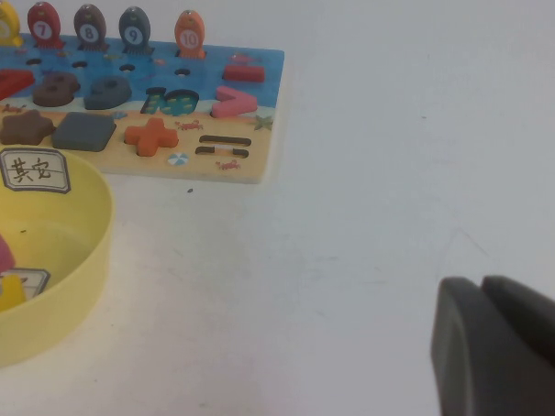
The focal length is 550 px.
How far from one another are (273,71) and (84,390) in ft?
0.970

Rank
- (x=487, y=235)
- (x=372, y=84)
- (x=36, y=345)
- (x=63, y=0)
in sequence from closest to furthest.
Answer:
(x=36, y=345) → (x=487, y=235) → (x=372, y=84) → (x=63, y=0)

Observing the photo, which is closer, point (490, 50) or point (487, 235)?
point (487, 235)

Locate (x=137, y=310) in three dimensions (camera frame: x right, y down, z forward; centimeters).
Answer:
(-6.9, 5.1, 27.3)

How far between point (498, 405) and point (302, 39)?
475 millimetres

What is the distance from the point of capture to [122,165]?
0.351 m

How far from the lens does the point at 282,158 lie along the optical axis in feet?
1.218

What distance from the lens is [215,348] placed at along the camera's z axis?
0.257 meters

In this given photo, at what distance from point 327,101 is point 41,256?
9.36 inches

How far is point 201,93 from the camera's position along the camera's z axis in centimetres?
41.9

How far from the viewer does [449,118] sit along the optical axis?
41.3 cm

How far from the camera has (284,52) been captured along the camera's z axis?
19.26 inches

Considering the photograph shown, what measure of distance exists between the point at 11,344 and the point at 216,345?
88 millimetres

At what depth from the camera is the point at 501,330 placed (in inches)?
3.57

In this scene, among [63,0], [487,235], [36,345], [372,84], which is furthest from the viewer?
[63,0]

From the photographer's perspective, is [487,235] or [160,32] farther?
[160,32]

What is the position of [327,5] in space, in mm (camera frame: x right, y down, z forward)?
(51, -206, 570)

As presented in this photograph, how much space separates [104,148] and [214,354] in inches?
6.80

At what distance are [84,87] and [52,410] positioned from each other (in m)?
0.261

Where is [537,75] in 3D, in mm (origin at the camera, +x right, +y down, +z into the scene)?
(213, -109, 466)

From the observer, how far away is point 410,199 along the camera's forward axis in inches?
13.45

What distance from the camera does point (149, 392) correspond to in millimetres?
240
